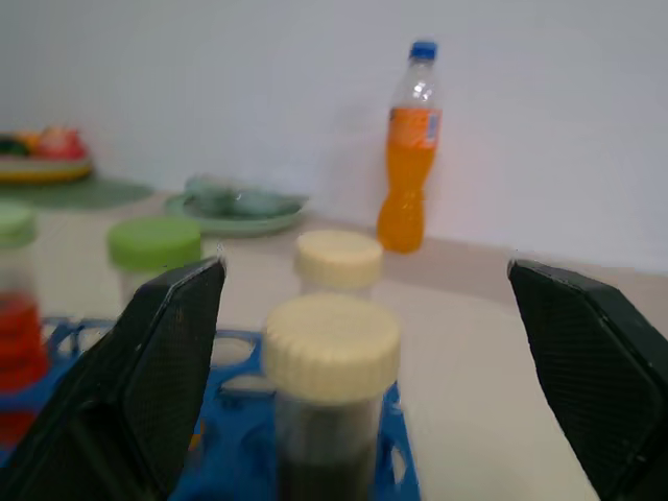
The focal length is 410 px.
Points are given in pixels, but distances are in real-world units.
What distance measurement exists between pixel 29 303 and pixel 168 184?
2.002 feet

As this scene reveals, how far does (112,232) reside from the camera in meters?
0.145

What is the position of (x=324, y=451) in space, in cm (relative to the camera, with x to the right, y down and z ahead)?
(-0.2, 5.0, 9.9)

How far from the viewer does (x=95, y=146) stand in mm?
767

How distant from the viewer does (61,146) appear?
734 mm

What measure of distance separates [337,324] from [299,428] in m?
0.027

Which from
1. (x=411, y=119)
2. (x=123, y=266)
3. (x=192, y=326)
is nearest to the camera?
(x=192, y=326)

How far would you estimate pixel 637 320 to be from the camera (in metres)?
0.066

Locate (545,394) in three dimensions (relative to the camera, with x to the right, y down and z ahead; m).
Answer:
(0.045, 0.031, 0.085)

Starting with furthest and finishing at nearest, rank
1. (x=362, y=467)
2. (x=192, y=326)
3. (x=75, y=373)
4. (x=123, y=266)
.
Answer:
1. (x=123, y=266)
2. (x=362, y=467)
3. (x=192, y=326)
4. (x=75, y=373)

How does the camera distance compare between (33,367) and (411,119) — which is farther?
(411,119)

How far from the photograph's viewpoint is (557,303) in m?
0.080

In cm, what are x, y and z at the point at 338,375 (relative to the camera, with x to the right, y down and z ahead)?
(0.2, 2.7, 8.6)

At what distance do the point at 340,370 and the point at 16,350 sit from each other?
0.149m

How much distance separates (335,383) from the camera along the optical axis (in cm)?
8.6

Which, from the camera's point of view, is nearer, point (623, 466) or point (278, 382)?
point (623, 466)

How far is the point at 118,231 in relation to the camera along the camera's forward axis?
0.480 feet

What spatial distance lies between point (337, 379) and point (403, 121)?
1.443 feet

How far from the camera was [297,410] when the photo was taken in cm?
9.6

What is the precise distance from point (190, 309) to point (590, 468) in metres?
0.076

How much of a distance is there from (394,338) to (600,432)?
0.041 meters

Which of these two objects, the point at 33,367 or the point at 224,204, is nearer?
the point at 33,367

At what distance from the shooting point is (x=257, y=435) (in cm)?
15.2
